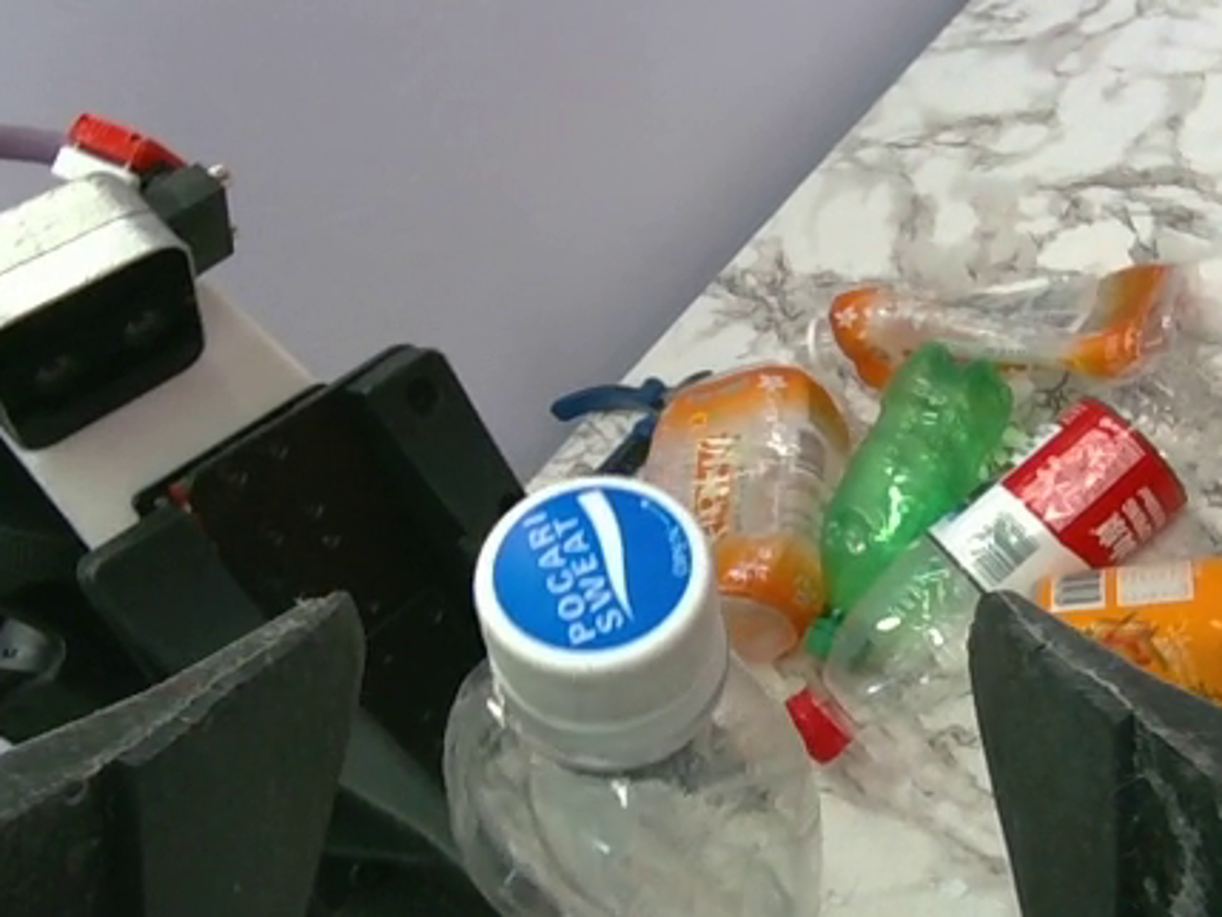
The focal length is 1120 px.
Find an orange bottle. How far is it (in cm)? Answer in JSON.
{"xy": [747, 445], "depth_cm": 57.1}
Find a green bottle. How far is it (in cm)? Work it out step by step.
Position in the image: (932, 451)
Edge pixels: (850, 608), (972, 364)
Span in pixels = sqrt((972 - 850)^2 + (608 - 364)^2) = 273 px
Real span: about 12.9 cm
Distance = focal length * real span / span in pixels = 1120 * 12.9 / 273 = 52.9 cm
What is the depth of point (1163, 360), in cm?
50.0
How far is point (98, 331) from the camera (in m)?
0.20
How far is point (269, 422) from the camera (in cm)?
23.3
